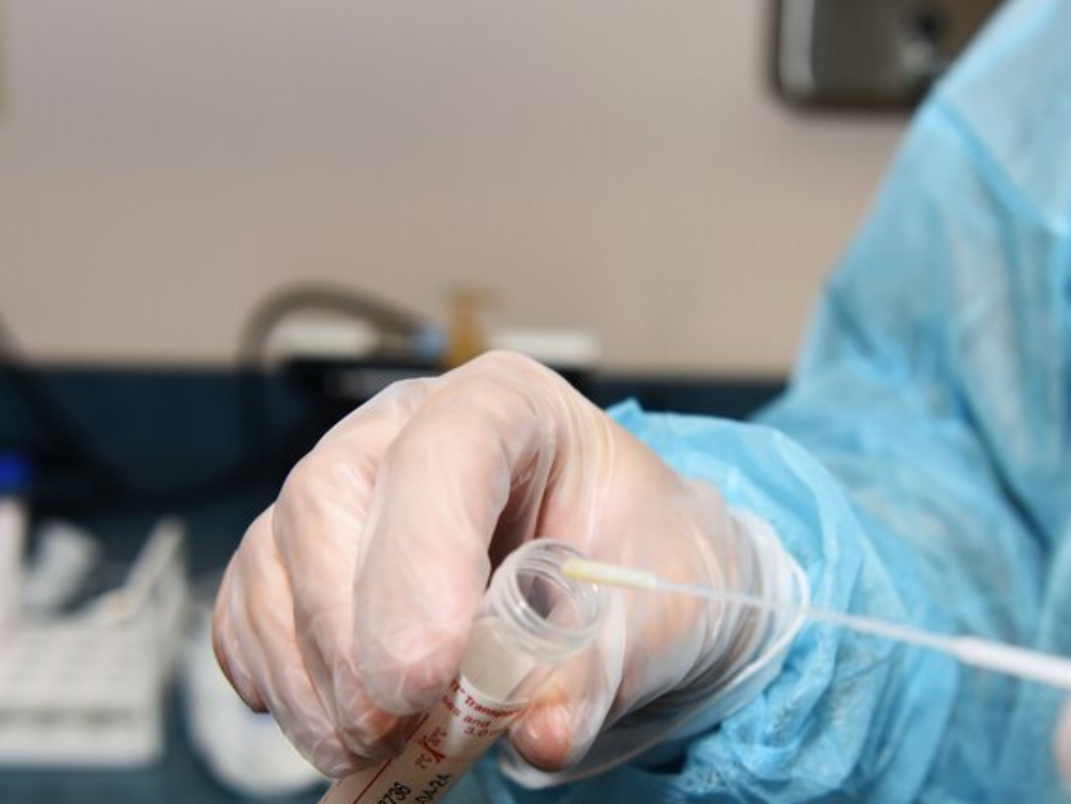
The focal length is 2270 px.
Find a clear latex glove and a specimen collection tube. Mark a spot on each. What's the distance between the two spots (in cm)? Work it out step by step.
Clear latex glove: pixel (434, 546), depth ≈ 40.9 cm
Specimen collection tube: pixel (449, 732), depth ≈ 41.8 cm
Gap across the image ≈ 3.4 cm
Depth gap = 41.8 - 40.9 = 0.9 cm
Straight-line distance = √(gap across the image² + depth gap²) = √(3.4² + 0.9²) = 3.5 cm
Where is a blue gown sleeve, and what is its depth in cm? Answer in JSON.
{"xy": [838, 696], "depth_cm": 49.7}
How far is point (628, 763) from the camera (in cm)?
48.3
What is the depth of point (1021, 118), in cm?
60.5
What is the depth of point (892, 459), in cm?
57.6
